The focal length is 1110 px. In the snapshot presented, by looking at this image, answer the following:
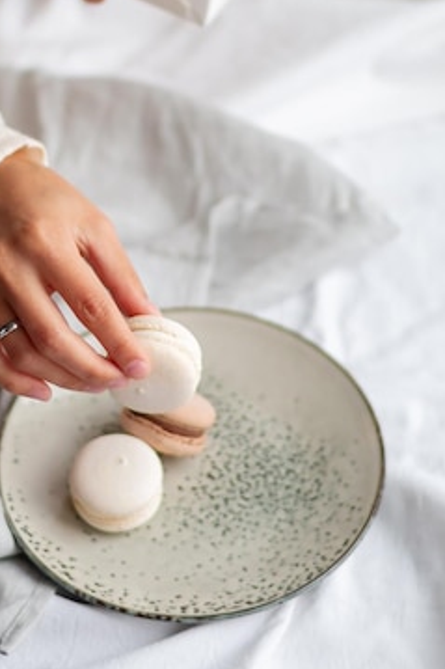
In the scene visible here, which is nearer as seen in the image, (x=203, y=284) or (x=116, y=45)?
(x=203, y=284)

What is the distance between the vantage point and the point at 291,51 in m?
1.16

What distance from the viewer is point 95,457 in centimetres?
76

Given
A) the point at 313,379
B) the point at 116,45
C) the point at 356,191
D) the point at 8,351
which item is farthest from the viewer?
the point at 116,45

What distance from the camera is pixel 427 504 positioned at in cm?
79

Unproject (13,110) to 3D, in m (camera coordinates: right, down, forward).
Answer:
(-0.21, -0.22, 1.08)

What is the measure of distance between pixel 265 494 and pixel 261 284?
23cm

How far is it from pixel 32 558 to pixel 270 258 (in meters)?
0.37

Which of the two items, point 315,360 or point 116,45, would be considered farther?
point 116,45

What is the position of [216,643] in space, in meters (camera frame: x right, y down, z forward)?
(0.00, 0.20, 0.70)

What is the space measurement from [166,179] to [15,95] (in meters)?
0.18

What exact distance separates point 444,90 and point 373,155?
111 mm

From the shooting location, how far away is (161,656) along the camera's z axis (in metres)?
0.69

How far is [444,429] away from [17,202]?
0.38m

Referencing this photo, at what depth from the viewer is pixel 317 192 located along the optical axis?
102cm

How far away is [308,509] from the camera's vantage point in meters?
0.78

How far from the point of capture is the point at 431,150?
111cm

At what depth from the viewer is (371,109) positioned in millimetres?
1137

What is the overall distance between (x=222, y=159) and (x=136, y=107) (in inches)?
4.0

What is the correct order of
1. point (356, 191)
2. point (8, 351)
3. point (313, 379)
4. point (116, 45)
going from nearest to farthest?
point (8, 351), point (313, 379), point (356, 191), point (116, 45)

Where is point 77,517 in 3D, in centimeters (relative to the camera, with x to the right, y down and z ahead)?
(-10, 13, 77)

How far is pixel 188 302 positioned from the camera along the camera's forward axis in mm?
938
